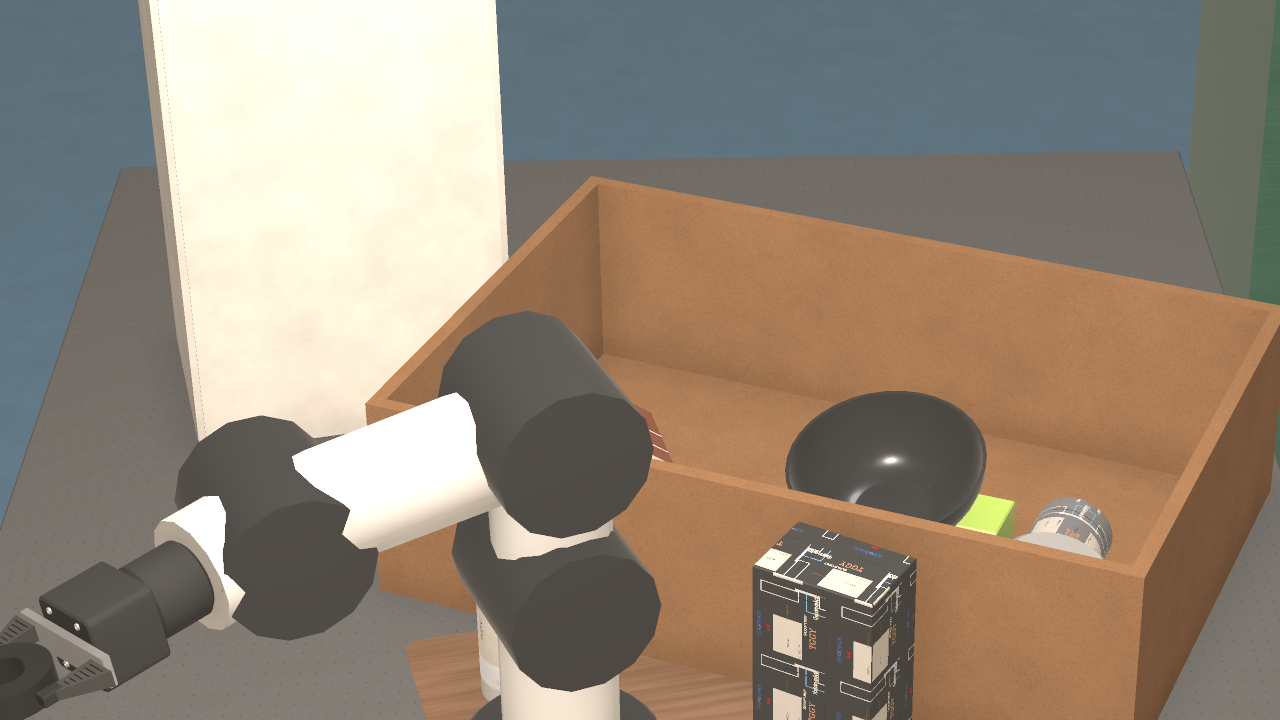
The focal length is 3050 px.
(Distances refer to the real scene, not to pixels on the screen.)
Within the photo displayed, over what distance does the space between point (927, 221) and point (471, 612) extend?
739mm

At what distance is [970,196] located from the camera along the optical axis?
2912mm

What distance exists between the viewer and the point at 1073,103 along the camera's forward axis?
191.45 inches

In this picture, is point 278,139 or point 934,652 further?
point 278,139

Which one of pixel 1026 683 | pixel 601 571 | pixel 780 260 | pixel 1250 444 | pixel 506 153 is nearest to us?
pixel 601 571

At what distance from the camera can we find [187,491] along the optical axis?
6.764 feet

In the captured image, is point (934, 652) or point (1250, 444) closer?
point (934, 652)

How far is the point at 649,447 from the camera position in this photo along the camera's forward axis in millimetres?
1986

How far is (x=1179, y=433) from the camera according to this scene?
8.073 ft

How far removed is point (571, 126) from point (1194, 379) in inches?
98.13

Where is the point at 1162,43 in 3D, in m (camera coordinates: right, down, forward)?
(0.864, -0.524, 5.049)

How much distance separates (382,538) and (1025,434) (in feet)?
2.311

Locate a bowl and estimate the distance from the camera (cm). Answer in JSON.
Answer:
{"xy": [892, 456], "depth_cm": 241.2}

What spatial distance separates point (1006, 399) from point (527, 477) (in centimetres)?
67.1

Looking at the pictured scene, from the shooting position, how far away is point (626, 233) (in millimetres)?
2594

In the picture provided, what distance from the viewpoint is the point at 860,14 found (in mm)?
5175

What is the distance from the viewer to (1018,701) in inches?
85.08

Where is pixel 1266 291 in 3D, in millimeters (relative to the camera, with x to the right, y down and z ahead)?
(689, -75, 3355)
